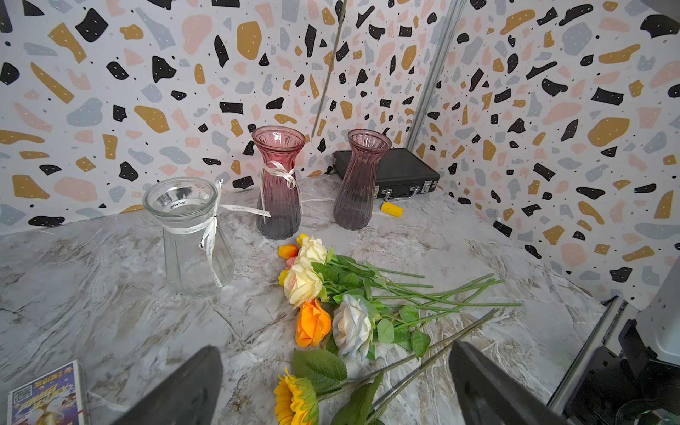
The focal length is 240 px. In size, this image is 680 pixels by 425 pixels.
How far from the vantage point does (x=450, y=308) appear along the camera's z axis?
49.2 centimetres

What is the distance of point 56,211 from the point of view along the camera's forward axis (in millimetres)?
464

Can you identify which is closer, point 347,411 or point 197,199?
point 347,411

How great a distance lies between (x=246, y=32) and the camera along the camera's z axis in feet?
1.618

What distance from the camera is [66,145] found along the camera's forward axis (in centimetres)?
42.1

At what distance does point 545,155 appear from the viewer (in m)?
0.655

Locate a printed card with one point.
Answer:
(48, 397)

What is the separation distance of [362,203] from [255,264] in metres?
0.270

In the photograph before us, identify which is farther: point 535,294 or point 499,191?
point 499,191

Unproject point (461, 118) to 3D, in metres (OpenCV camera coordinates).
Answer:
(0.429, -0.329, 0.812)

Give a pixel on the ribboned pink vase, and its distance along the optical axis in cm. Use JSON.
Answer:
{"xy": [280, 192], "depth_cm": 47.5}

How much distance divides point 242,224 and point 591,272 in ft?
2.980

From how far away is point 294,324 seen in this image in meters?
0.416

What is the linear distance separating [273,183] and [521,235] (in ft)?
2.504

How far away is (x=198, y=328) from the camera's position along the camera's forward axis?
0.384m

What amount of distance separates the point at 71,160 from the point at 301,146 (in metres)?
0.423

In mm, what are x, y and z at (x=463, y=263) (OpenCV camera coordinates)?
(318, 98, 596)

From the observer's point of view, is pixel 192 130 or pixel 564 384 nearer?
pixel 564 384

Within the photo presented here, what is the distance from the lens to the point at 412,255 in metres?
0.585
